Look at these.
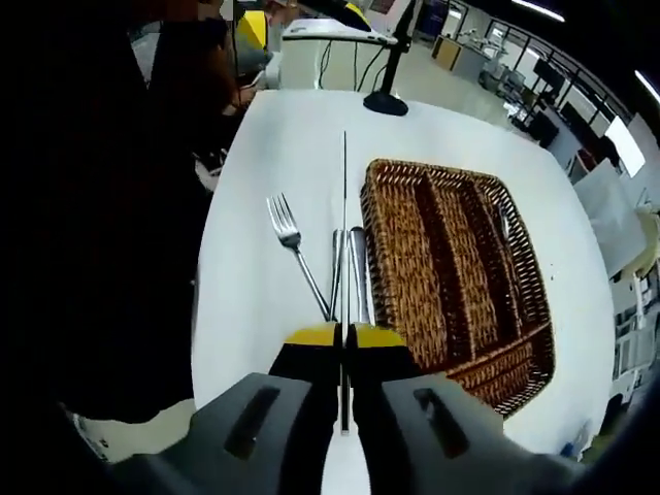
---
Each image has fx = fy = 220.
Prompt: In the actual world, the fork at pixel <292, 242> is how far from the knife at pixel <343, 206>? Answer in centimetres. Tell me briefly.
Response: Looks like 8.4cm.

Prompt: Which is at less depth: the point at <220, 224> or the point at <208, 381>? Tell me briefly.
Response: The point at <208, 381>, it seems.

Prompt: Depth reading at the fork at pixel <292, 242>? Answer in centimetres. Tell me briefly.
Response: I'd say 25.1cm.

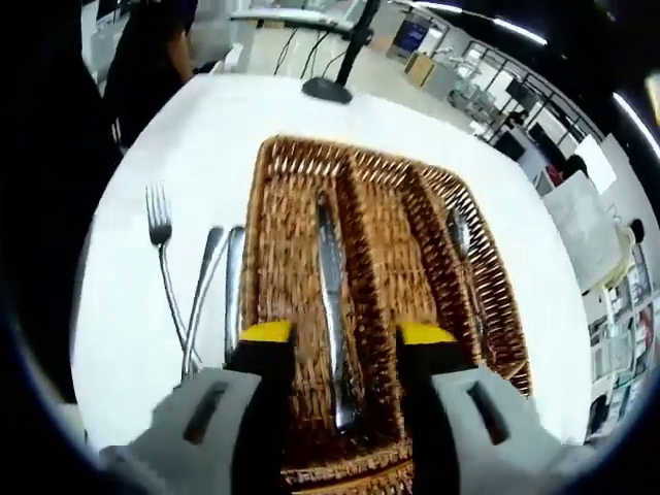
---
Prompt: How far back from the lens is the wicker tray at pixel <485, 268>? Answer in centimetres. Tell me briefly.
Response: I'd say 21.6cm.

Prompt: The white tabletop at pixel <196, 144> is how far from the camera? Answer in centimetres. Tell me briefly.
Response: 21.7cm or so.

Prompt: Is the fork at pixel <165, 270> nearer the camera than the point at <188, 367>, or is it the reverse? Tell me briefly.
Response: The nearer one is the point at <188, 367>.

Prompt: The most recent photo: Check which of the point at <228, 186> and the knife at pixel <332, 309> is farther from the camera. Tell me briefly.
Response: The point at <228, 186> is deeper.

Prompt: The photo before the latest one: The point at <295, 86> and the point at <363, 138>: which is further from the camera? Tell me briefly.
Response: The point at <295, 86>, I'd say.

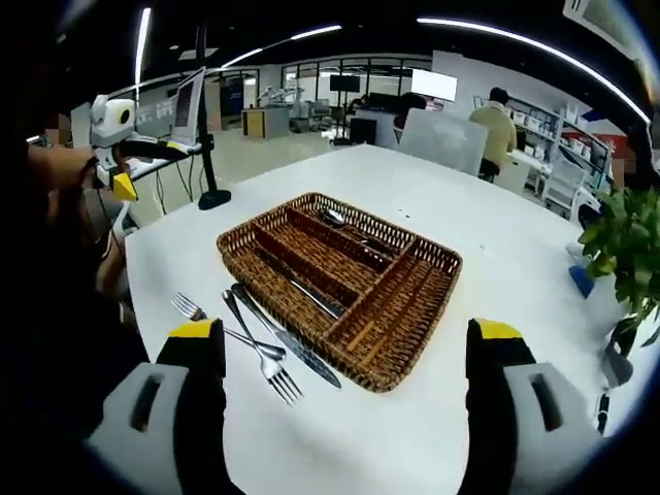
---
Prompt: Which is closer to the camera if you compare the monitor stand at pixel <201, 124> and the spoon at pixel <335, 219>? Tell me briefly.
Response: The nearer one is the spoon.

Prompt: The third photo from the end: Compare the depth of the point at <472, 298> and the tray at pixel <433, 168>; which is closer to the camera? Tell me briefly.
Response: The point at <472, 298>, I think.

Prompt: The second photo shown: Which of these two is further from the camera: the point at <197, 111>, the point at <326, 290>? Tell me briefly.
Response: The point at <197, 111> lies farther out.

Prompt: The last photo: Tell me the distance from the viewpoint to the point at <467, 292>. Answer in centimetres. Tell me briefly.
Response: Close to 32.6cm.

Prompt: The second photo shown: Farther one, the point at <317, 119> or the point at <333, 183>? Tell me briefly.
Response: It would be the point at <317, 119>.

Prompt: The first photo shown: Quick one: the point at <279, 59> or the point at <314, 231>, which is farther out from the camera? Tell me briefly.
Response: The point at <279, 59>, by depth.

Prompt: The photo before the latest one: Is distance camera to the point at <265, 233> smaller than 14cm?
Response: No

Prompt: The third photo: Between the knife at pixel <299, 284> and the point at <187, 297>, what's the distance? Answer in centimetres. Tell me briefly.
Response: It's about 19.9cm.

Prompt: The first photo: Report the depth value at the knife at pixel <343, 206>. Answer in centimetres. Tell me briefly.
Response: Somewhere near 28.7cm.

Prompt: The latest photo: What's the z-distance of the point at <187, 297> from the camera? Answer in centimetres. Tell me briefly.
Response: Approximately 28.4cm.

